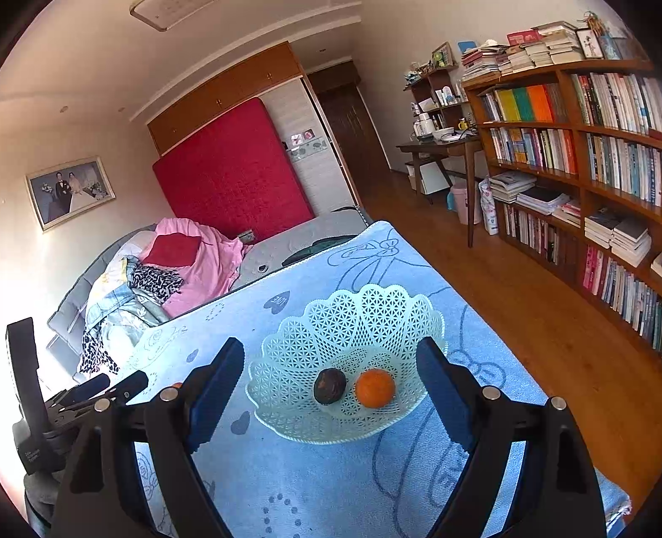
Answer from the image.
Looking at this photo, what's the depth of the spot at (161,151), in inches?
118.7 inches.
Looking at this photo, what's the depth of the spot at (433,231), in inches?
83.3 inches.
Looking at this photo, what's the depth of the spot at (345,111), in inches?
189.5 inches.
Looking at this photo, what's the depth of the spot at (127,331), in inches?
36.2 inches.
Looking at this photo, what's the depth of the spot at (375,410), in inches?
9.1 inches.
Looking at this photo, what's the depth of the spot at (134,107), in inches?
90.8 inches.
